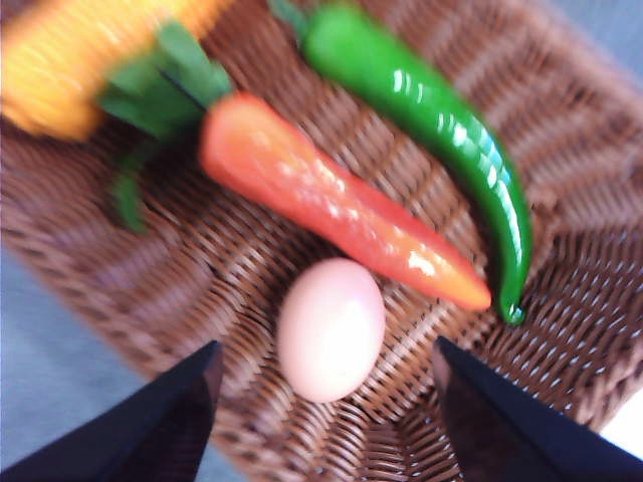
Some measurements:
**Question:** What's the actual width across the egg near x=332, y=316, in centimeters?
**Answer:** roughly 4.3cm

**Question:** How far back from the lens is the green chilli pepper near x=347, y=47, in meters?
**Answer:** 0.188m from the camera.

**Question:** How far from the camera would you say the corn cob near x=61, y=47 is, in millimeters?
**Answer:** Its depth is about 168mm.

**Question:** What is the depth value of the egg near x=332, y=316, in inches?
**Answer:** That's 7.0in.

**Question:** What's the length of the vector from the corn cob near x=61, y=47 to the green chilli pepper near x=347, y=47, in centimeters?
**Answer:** That's roughly 10.7cm.

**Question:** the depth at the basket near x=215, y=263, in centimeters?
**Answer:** About 21.7cm from the camera.

